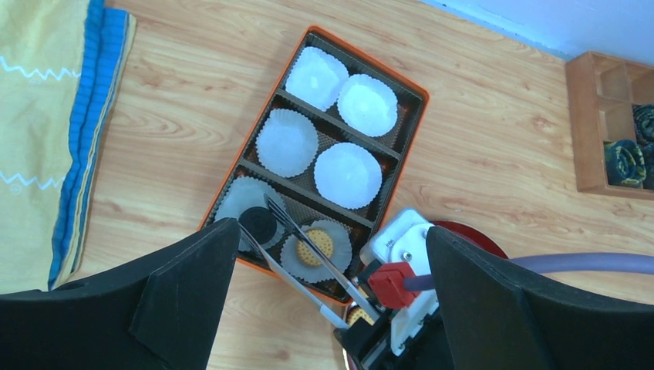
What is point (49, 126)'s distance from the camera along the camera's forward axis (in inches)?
14.77

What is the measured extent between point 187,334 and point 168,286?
2.1cm

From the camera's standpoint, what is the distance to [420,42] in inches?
22.09

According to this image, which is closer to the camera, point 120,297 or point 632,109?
point 120,297

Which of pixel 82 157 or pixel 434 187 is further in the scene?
pixel 434 187

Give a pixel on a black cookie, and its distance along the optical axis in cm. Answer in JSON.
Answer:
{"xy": [257, 223], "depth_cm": 42.1}

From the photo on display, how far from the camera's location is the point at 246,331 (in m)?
0.409

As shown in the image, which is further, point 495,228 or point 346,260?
point 495,228

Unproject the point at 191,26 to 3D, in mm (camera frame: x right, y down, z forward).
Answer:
(-195, -223, 455)

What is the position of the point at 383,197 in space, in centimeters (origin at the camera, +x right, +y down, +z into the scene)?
(6.8, 1.2, 44.6)

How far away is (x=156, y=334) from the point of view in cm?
8.3

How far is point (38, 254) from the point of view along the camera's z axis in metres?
0.341

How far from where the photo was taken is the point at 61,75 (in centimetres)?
38.4

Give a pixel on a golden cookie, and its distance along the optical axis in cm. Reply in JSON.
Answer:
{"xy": [319, 242], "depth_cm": 43.9}

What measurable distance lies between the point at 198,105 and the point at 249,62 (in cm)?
9.7

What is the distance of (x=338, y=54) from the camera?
1.562ft

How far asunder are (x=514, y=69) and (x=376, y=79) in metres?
0.304

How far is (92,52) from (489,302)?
1.586 feet

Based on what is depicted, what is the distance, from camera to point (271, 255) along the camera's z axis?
1.372 ft
